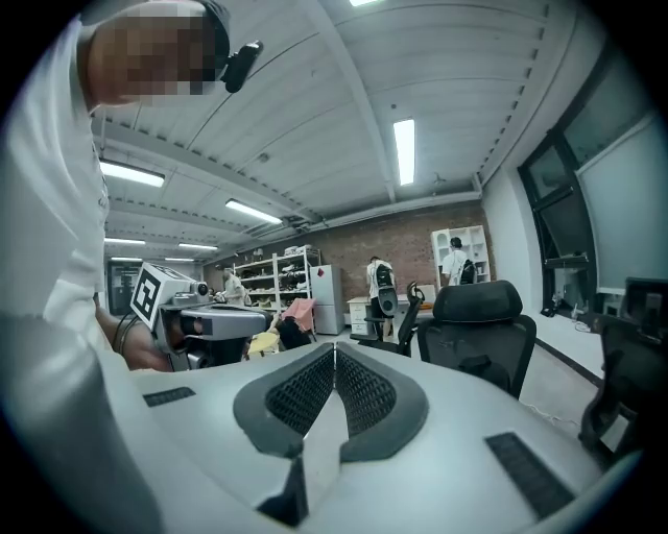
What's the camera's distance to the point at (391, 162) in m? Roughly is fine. approximately 2.1 meters
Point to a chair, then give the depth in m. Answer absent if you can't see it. (475, 323), 0.5 meters
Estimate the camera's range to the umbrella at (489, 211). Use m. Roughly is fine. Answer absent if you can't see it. absent
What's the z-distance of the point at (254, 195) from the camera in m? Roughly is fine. approximately 2.6 meters
